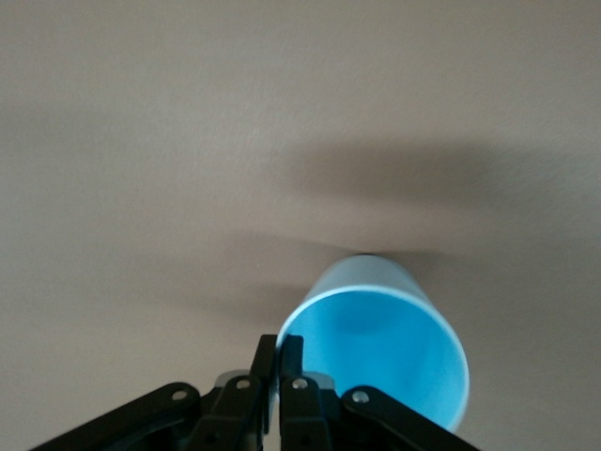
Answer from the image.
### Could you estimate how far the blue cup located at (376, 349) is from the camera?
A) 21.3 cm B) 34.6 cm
A

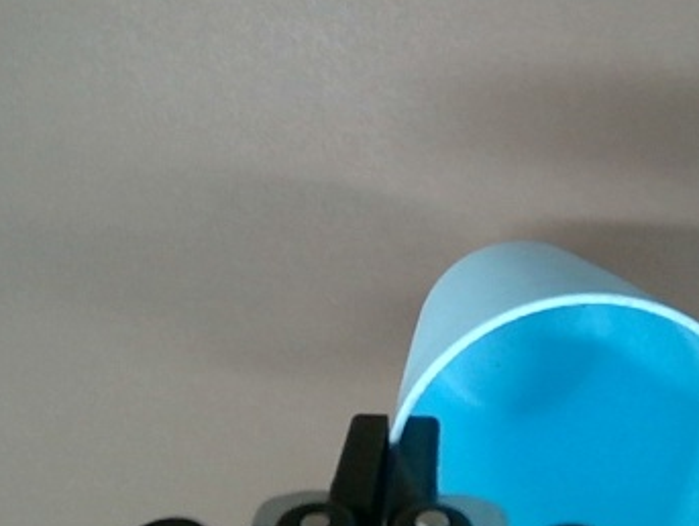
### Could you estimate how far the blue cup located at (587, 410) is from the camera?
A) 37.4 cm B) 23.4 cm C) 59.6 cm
B

